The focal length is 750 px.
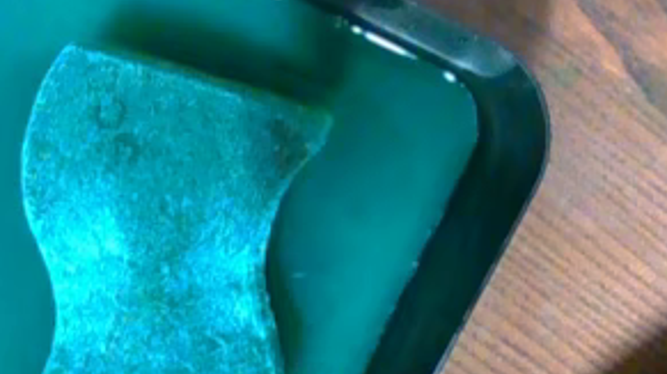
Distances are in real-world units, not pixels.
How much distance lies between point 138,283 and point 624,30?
0.490 feet

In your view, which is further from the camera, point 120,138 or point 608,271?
point 608,271

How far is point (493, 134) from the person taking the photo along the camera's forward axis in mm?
199

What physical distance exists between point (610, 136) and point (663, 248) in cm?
3.8

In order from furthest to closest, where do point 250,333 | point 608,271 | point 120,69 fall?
point 608,271 → point 250,333 → point 120,69

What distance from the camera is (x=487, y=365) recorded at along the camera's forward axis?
22.1 cm

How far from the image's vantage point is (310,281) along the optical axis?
0.212 meters

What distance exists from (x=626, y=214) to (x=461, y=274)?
0.063 metres

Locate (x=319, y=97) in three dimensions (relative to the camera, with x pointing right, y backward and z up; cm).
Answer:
(-0.4, -20.4, 2.4)

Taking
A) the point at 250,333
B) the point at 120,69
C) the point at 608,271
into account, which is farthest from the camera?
the point at 608,271

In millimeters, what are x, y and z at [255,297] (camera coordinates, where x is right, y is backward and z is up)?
(-20, -195, -29)

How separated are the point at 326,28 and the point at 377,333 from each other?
87mm

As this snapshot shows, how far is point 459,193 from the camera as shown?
208 millimetres

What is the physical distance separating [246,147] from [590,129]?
0.101 m

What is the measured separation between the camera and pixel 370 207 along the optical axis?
0.210 m

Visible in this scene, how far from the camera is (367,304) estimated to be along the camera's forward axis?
0.214m

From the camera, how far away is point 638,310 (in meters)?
0.222

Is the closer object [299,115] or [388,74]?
[299,115]

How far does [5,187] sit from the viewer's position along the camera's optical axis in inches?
8.06

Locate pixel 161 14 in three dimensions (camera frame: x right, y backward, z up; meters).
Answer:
(-0.046, -0.199, 0.046)

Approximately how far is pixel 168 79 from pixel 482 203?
8.6 cm

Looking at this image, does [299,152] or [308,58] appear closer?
[299,152]

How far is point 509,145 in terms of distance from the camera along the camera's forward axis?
19.0cm
